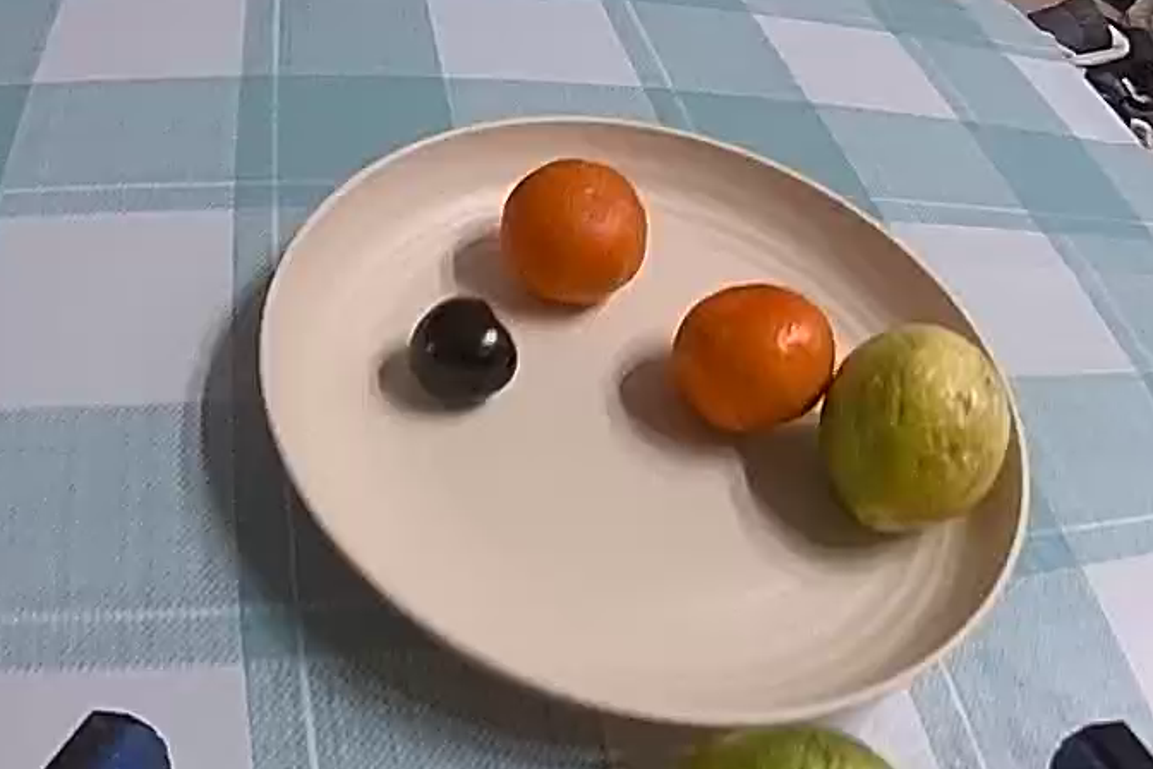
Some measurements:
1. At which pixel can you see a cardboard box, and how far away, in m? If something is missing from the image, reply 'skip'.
skip
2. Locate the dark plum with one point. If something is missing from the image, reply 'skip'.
464,352
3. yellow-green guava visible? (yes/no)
yes
